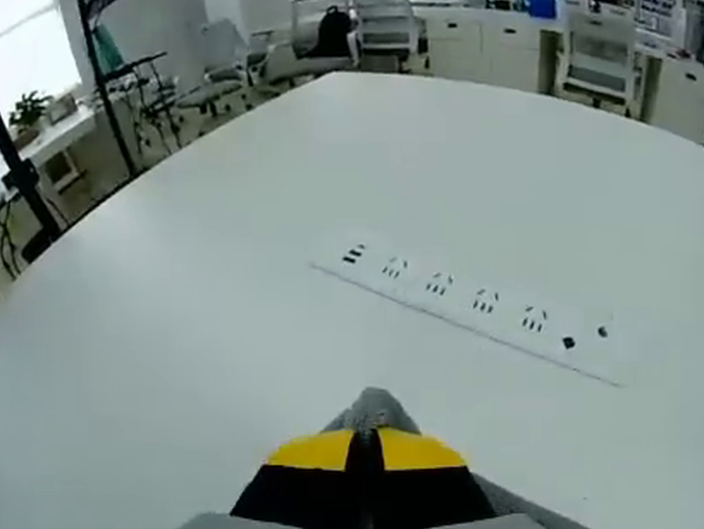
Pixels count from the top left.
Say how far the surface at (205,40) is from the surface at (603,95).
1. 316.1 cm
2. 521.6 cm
1
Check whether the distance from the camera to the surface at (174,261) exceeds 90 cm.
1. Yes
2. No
2
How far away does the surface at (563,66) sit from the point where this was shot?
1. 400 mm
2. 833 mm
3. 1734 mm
3
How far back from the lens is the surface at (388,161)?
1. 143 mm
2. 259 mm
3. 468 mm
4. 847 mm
3
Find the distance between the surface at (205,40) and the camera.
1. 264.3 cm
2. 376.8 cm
1
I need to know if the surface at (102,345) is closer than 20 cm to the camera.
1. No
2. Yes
1
